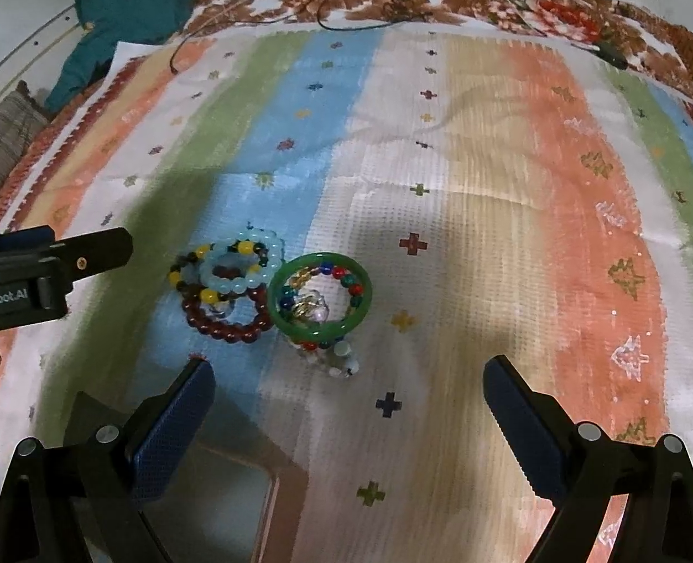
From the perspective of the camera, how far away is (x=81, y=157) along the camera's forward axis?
403 millimetres

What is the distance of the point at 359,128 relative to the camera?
0.325 m

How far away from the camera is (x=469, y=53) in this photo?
1.287 ft

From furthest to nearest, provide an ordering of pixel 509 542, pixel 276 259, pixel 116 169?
pixel 116 169 > pixel 276 259 > pixel 509 542

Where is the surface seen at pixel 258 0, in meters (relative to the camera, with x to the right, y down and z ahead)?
(-0.215, -0.660, 0.580)

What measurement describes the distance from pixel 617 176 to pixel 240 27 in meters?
0.706

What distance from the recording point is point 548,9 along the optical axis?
43.8 cm

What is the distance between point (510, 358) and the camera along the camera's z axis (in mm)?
203

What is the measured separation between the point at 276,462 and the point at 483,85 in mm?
444

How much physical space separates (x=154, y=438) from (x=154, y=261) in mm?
250

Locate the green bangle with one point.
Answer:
(321, 303)

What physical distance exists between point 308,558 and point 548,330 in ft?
0.714

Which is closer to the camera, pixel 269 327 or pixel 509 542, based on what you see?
pixel 509 542

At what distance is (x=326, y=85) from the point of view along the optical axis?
0.375m

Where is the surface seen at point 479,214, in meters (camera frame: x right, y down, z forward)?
(0.107, -0.054, 0.256)

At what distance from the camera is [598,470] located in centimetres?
5.1

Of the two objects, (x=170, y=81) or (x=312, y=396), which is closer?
(x=312, y=396)

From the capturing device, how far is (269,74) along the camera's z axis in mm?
410
